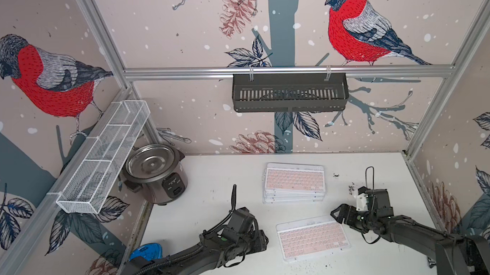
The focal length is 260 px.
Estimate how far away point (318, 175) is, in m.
1.098
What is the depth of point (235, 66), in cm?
96.4
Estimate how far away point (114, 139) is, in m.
0.852
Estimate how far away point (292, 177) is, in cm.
109.6
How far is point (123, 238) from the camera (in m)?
0.978
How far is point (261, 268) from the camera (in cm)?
89.0
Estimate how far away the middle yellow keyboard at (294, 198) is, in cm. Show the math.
Real size ≈ 24.8 cm
Endpoints: (263, 200), (324, 197)
Size in the image = √((324 − 263)² + (200 − 197)²) = 61 px
Depth = focal length × real size / size in the image = 260 × 24.8 / 61 = 105.7 cm
